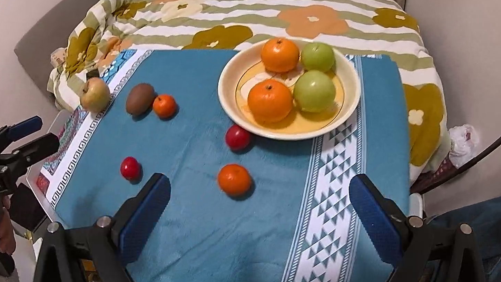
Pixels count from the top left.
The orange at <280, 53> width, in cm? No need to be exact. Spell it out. six centimetres
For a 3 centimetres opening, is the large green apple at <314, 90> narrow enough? no
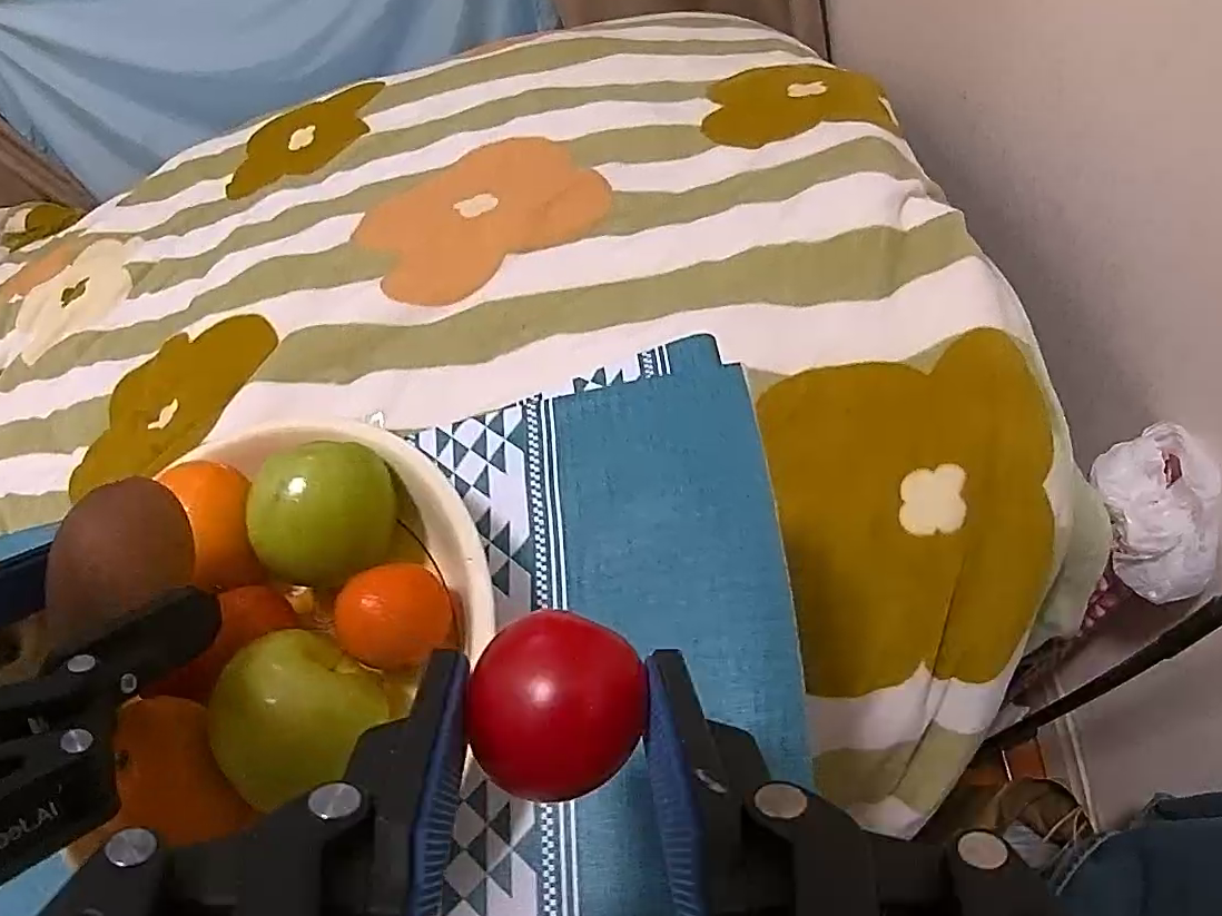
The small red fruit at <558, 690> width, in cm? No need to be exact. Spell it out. three centimetres
